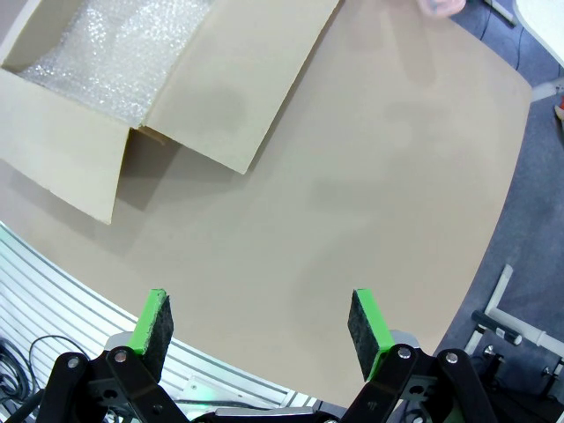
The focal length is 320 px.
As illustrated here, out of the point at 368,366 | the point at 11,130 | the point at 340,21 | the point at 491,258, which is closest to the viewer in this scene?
the point at 368,366

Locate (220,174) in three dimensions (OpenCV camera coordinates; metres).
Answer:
(-0.074, -0.053, 0.377)

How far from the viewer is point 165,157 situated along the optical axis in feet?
1.227

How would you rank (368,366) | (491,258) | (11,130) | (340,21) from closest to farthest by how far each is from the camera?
(368,366) < (11,130) < (340,21) < (491,258)

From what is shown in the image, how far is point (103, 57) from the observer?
13.97 inches

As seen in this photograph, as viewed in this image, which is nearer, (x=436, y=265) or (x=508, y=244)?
(x=436, y=265)

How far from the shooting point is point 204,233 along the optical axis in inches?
14.93

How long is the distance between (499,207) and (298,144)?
309 millimetres

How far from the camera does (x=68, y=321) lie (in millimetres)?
512

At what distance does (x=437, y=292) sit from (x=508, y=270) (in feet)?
3.977

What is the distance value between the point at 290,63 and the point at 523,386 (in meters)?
2.039

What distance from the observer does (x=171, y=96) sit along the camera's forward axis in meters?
0.280

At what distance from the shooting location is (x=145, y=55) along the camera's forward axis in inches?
14.05

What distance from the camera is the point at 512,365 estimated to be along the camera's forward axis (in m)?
1.265

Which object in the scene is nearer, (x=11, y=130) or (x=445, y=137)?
(x=11, y=130)

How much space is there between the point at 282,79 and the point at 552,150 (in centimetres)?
173.1

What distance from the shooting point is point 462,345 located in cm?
125.9

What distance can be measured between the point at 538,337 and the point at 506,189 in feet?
3.181

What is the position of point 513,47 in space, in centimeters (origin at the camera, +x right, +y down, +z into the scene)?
(129.4, -95.7, 126.4)

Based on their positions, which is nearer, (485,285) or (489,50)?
(489,50)

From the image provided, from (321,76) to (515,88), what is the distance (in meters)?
0.330

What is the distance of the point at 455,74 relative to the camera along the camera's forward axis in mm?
385

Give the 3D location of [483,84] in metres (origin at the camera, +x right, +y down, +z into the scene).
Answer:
(0.304, -0.203, 0.387)
